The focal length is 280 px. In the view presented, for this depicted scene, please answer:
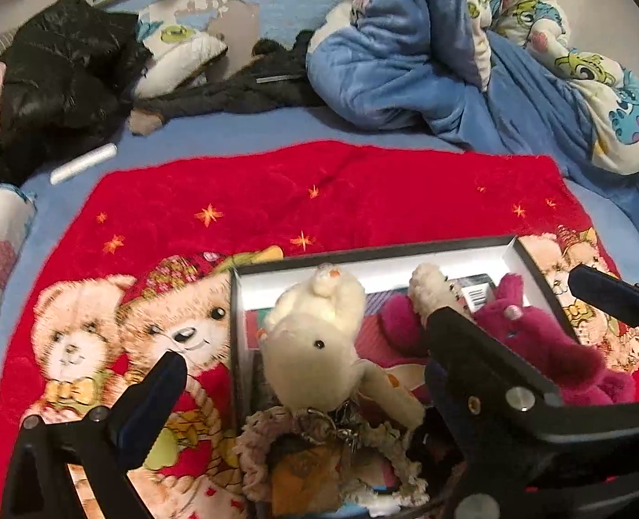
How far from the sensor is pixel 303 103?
24.09 inches

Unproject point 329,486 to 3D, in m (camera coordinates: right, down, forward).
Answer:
(0.007, 0.119, 0.113)

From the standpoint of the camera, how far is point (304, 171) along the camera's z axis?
0.37 meters

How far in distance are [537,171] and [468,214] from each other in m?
0.29

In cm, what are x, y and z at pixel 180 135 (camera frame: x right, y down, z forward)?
(-28.7, -26.4, 49.9)

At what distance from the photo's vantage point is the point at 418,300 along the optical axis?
19.9cm

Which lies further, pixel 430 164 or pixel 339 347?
pixel 430 164

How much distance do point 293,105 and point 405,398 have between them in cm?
66.0

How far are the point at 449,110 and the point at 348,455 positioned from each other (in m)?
0.61

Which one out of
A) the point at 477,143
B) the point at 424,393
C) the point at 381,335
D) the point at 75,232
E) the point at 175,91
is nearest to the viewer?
the point at 424,393

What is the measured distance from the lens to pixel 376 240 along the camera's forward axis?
1.005 ft

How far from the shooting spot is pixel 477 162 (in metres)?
0.43

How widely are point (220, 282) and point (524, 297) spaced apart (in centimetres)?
32.3

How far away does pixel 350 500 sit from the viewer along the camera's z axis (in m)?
0.13

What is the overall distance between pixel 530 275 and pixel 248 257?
310mm

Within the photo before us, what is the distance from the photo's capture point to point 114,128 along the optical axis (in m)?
0.48

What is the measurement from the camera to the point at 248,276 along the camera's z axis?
23.4 cm

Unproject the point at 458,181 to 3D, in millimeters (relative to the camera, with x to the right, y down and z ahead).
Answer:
(218, -124, 394)

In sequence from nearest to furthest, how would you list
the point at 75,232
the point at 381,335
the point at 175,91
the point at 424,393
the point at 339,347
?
1. the point at 339,347
2. the point at 424,393
3. the point at 381,335
4. the point at 75,232
5. the point at 175,91

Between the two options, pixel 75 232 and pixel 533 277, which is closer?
pixel 533 277

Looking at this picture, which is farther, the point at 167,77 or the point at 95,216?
the point at 167,77

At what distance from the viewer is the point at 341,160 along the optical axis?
390 millimetres

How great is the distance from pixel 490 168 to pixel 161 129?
2.267ft
